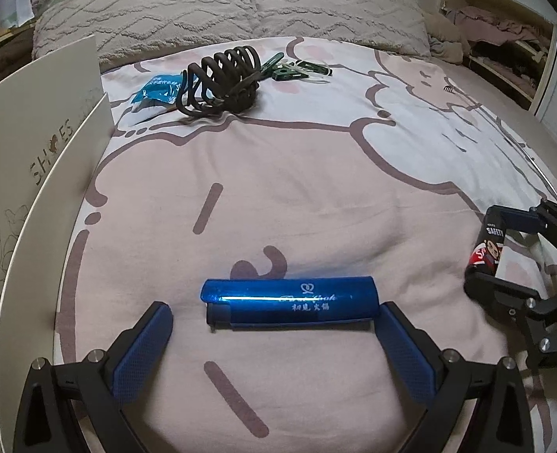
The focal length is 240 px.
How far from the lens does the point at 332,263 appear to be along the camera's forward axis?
4.53 inches

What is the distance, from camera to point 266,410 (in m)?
0.073

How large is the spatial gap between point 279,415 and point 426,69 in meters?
0.637

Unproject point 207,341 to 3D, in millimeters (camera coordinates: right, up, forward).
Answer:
(-29, -48, 89)

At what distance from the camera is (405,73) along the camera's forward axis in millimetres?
359

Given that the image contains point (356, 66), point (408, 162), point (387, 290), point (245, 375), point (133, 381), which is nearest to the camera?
point (133, 381)

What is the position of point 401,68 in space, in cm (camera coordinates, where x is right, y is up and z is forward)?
(25.3, 32.3, 36.6)

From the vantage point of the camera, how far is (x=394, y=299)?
0.104 metres

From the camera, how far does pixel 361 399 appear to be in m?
0.075

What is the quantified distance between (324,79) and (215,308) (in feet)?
0.994

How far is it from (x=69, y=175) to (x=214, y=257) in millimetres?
126

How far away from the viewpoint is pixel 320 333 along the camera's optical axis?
94 mm

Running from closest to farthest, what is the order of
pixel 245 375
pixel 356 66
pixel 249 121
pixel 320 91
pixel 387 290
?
pixel 245 375 → pixel 387 290 → pixel 249 121 → pixel 320 91 → pixel 356 66

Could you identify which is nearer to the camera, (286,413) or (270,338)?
(286,413)

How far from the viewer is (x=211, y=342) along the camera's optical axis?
8.9 centimetres

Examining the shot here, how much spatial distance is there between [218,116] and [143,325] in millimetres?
187

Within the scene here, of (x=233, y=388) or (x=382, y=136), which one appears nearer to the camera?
(x=233, y=388)

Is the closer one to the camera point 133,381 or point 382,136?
point 133,381

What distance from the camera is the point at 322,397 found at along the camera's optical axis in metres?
0.076

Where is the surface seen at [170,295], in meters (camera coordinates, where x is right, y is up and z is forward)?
(-0.050, -0.031, 0.100)

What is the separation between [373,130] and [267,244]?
5.93 inches

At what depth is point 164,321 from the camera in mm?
87

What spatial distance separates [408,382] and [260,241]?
0.310 ft
